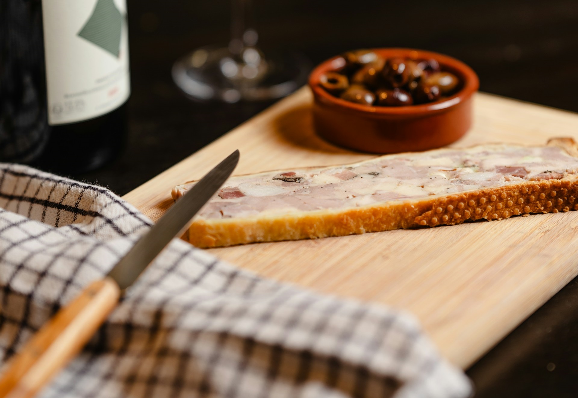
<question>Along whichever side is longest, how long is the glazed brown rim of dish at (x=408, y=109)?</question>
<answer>10.3cm</answer>
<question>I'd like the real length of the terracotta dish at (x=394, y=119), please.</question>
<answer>9.5cm</answer>
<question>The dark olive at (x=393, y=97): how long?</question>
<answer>2.1cm</answer>
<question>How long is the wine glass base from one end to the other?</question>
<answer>10.0cm</answer>
